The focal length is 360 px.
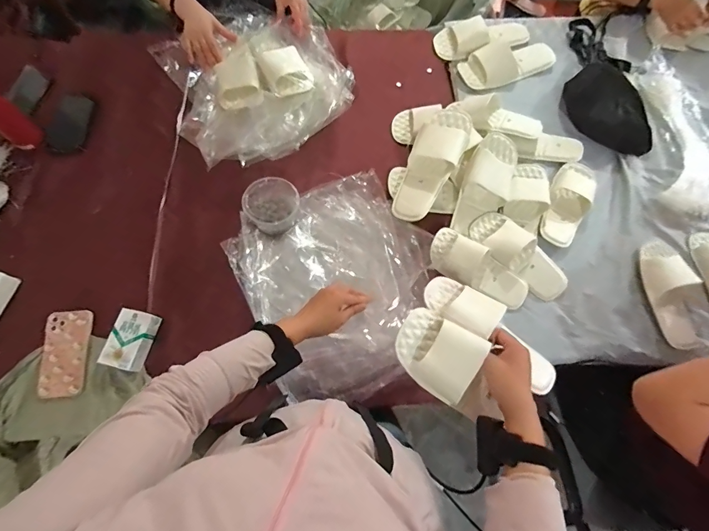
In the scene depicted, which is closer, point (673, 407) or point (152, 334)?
point (673, 407)

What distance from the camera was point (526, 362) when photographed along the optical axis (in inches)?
18.58

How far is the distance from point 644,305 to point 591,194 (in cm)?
26.2

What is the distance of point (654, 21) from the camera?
0.943 metres

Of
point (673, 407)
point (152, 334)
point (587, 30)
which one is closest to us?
point (673, 407)

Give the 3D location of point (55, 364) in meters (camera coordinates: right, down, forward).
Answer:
(-0.555, 0.185, 0.661)

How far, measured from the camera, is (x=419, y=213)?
764 mm

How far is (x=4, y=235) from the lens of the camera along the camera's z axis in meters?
0.727

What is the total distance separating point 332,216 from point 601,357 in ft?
2.041

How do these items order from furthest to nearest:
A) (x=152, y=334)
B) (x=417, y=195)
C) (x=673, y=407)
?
(x=417, y=195)
(x=152, y=334)
(x=673, y=407)

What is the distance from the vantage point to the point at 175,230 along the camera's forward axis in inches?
28.05

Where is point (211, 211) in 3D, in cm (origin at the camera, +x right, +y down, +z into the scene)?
(-29.5, -11.0, 73.0)

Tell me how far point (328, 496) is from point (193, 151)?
739 mm

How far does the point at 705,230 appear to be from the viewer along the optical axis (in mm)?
811

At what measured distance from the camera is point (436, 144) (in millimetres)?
776

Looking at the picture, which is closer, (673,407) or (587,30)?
(673,407)

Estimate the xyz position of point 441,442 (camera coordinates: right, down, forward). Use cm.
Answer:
(28.0, 56.8, 114.0)

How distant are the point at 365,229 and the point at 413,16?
35.69 inches

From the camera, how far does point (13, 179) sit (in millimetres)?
777

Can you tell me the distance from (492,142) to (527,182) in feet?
0.408

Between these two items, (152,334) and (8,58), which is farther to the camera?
(8,58)

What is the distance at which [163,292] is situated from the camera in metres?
0.705

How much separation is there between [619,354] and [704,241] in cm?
32.7
